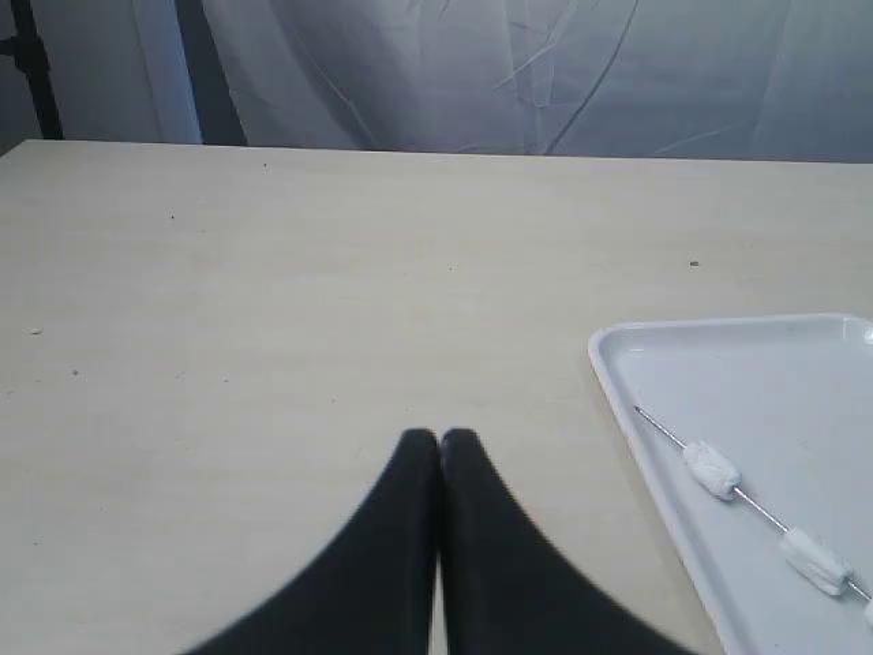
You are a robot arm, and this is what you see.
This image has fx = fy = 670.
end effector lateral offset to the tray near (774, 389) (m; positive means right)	+0.190
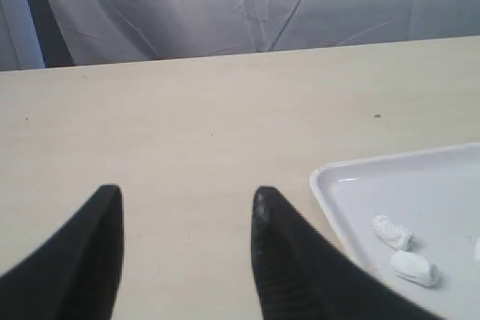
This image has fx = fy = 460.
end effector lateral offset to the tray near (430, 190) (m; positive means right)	+0.204
